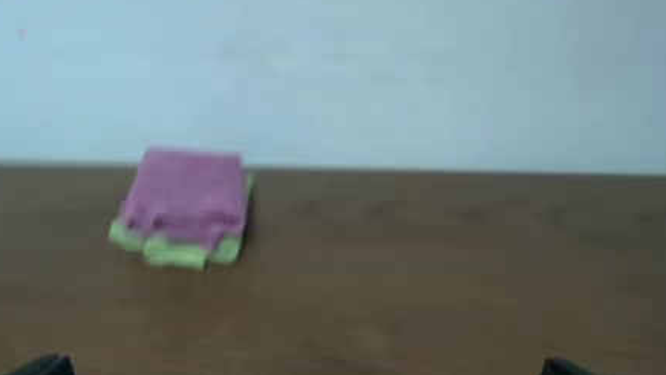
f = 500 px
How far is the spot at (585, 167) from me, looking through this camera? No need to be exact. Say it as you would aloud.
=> seven hundred one millimetres
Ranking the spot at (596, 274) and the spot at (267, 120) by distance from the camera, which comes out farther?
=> the spot at (267, 120)
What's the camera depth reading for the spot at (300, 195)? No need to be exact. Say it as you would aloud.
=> six hundred twenty-eight millimetres
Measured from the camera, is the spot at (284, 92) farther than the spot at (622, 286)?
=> yes
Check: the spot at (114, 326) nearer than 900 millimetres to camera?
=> yes
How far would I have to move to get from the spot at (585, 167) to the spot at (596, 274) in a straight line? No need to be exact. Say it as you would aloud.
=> two hundred thirty-four millimetres
